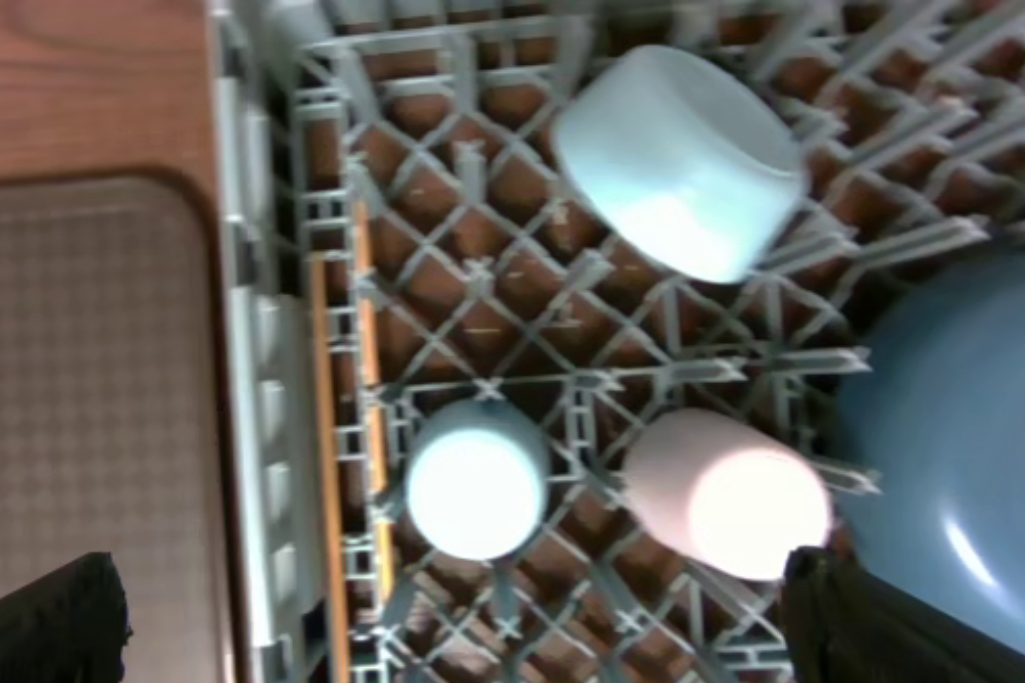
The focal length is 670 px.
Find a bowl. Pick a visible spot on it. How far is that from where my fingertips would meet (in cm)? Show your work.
Where the fingertips would meet: at (436, 608), depth ≈ 9.5 cm
Bowl: at (678, 158), depth ≈ 26.1 cm
Ahead = object depth - fingertip depth = 26.1 - 9.5 = 16.6 cm
Right of the fingertips ≈ 9.5 cm
Down from the fingertips ≈ -11.6 cm
Distance = √(ahead² + right² + down²) = √(16.6² + 9.5² + (-11.6)²) = 22.4 cm
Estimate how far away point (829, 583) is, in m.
0.084
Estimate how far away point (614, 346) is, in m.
0.365
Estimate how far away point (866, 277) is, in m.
0.360
